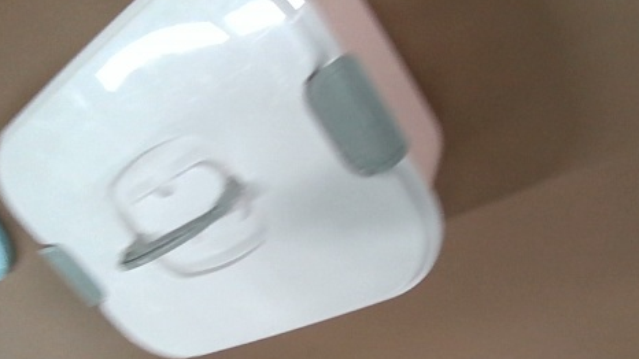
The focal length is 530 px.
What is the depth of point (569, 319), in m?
0.507
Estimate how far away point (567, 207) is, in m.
0.448
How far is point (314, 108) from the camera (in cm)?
29.4
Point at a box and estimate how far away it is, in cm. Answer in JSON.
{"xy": [217, 150], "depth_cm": 33.3}
